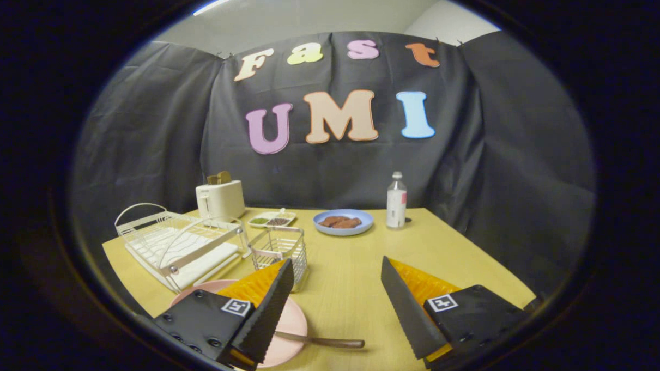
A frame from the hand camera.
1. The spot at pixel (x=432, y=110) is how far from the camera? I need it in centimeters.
Roughly 70.9 cm
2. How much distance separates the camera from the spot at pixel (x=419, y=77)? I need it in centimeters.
Roughly 69.9 cm
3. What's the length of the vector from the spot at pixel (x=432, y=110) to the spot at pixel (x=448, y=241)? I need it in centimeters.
Roughly 71.3 cm
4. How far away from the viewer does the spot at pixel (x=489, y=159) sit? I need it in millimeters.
Roughly 604 mm
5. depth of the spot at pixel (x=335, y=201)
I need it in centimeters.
Roughly 89.1 cm
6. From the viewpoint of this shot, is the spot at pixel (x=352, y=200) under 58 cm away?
No
